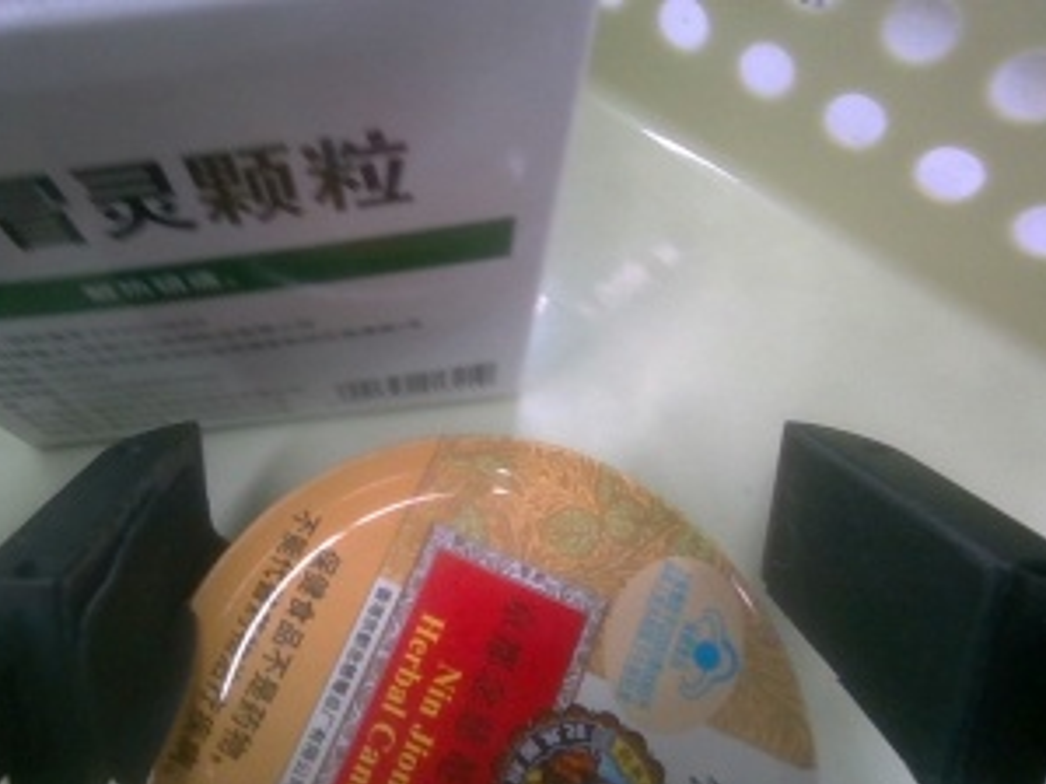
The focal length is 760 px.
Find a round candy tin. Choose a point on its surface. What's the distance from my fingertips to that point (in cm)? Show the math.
Where the fingertips would meet: at (478, 470), depth ≈ 11.4 cm
Round candy tin: at (491, 663), depth ≈ 8.1 cm
Forward = object depth - fingertip depth = 8.1 - 11.4 = -3.3 cm
Right of the fingertips ≈ -0.1 cm
Down from the fingertips ≈ 1.8 cm
Straight-line distance = √(forward² + right² + down²) = √((-3.3)² + (-0.1)² + 1.8²) = 3.8 cm
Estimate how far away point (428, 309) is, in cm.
8.6
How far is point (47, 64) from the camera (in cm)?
4.7
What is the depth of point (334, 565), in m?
0.084
